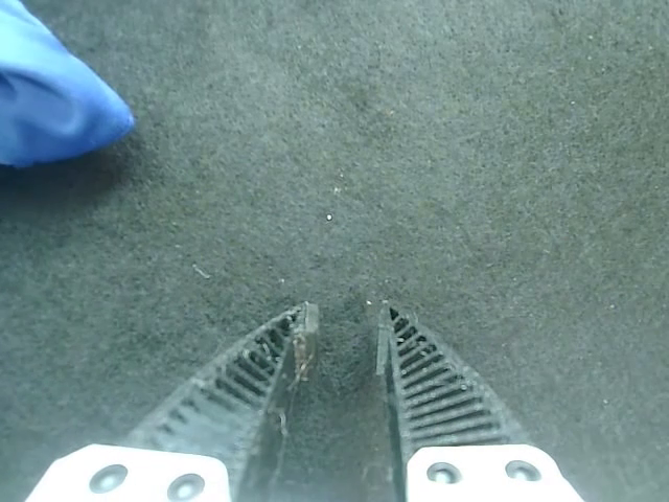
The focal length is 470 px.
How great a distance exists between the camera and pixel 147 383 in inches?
5.17

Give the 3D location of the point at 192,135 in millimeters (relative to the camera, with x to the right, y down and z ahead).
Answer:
(-45, -34, 139)

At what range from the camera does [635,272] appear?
0.455 feet

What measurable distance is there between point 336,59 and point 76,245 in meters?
0.093

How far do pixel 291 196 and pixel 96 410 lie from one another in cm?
7.9

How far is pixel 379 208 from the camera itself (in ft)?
0.456

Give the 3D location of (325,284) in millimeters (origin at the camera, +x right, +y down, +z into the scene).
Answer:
(-6, 10, 137)

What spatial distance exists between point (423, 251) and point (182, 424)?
3.10 inches

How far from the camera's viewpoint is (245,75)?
5.57 inches

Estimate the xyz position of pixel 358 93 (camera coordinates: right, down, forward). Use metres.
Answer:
(0.004, -0.047, 0.142)

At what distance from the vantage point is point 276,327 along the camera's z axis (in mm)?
124

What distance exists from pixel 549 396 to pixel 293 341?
7.5 centimetres

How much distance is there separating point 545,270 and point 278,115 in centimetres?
9.1

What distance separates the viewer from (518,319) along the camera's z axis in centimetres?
13.7

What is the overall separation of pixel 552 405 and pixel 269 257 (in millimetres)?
91

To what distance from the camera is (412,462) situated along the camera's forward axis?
8.4 cm

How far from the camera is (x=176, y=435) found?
0.299ft

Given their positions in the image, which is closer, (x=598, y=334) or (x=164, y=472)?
(x=164, y=472)

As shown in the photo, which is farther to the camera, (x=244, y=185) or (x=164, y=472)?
(x=244, y=185)

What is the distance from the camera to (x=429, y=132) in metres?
0.141
